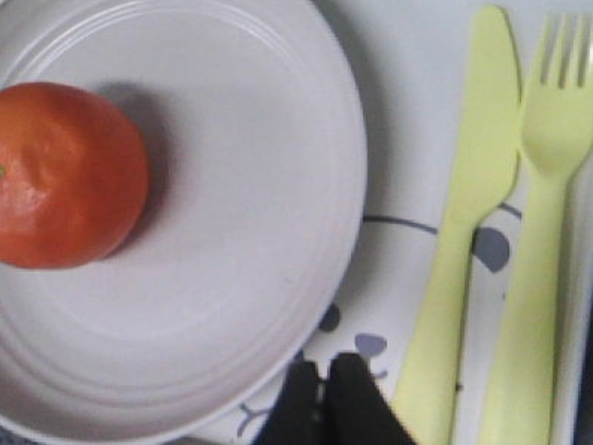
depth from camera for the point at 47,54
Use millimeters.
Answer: 337
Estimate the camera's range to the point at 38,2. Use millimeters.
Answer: 331
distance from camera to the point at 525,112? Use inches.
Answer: 10.1
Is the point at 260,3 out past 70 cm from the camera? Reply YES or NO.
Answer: NO
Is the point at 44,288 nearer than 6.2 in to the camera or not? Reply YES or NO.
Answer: NO
